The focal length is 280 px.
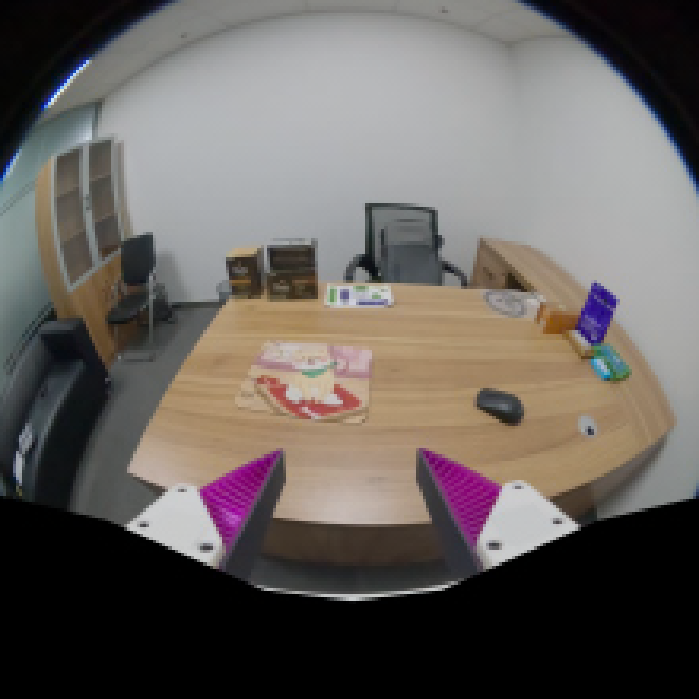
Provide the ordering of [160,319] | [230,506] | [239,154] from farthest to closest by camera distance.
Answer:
[160,319]
[239,154]
[230,506]

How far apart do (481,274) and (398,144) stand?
100.9 centimetres

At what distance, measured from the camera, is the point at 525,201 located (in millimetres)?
1480

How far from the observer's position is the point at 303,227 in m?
1.824

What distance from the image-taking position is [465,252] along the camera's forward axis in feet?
6.126

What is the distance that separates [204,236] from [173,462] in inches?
78.47

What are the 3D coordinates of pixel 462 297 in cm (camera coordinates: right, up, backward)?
(36.9, 17.2, -84.9)

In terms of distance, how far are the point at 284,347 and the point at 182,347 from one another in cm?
158.8

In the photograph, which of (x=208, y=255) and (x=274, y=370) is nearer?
(x=274, y=370)

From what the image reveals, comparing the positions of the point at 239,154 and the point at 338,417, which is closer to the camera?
the point at 338,417

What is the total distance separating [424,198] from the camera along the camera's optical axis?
1.654 metres

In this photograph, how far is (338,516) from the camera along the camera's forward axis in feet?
1.145

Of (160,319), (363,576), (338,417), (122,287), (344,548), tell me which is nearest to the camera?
(338,417)

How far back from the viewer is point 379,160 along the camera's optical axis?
150.6 centimetres

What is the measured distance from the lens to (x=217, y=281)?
2086 millimetres

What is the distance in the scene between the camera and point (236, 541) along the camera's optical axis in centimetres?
7.2

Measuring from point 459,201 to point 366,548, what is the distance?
2.001 m

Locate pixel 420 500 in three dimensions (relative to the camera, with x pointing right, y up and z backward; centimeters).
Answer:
(10.7, -22.7, -36.5)

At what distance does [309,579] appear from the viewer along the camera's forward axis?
75.8 cm

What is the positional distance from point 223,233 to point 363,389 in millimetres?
1894

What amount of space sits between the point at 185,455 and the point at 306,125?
1.900 meters

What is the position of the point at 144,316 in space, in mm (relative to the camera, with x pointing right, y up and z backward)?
(-1844, 297, -1978)

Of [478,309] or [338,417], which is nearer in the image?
[338,417]
